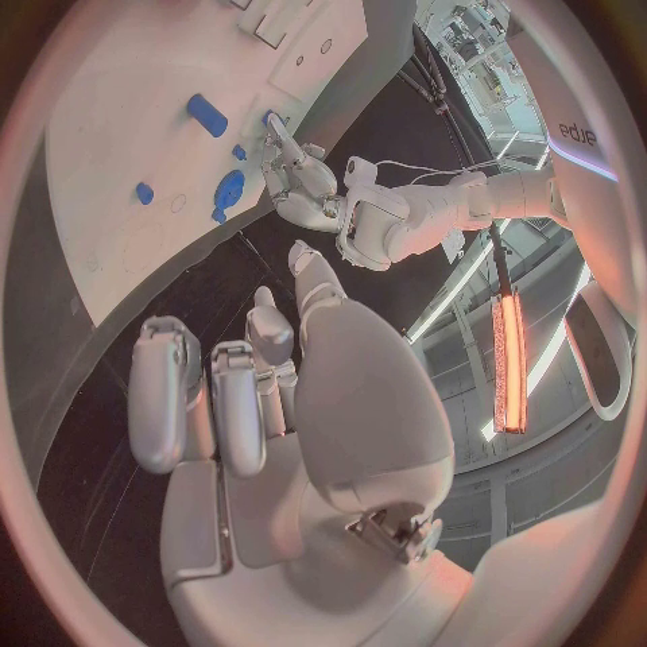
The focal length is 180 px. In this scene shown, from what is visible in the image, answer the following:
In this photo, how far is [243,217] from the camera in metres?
0.408

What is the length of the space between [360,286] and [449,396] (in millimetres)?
2308

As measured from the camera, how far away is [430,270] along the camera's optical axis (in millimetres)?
1026

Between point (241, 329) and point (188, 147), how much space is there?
0.773 meters

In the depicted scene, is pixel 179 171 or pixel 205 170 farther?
pixel 205 170

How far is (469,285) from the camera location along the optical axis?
2357 millimetres

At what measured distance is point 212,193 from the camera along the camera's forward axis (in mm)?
225

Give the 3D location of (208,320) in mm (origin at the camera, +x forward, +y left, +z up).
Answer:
(735, 496, 12)

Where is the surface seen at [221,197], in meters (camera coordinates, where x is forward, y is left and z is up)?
(0.239, 0.153, 0.161)

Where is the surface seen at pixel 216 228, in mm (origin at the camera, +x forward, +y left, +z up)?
(314, 205, 154)

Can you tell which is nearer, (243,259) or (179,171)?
(179,171)

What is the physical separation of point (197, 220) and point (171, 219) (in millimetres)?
63

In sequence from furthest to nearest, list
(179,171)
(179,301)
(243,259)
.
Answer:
(243,259), (179,301), (179,171)

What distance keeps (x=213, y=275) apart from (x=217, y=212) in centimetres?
63.2

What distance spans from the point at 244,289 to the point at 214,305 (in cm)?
19.2

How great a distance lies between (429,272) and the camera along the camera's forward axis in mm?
1032

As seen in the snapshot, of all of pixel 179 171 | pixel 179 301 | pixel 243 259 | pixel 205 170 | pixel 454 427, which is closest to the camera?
pixel 179 171

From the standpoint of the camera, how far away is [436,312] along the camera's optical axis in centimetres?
203.2

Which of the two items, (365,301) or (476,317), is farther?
(476,317)

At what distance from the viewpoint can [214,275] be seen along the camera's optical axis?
2.631 feet

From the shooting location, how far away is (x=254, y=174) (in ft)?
0.979

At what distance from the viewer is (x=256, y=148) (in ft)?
0.789

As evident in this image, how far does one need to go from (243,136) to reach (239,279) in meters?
0.786
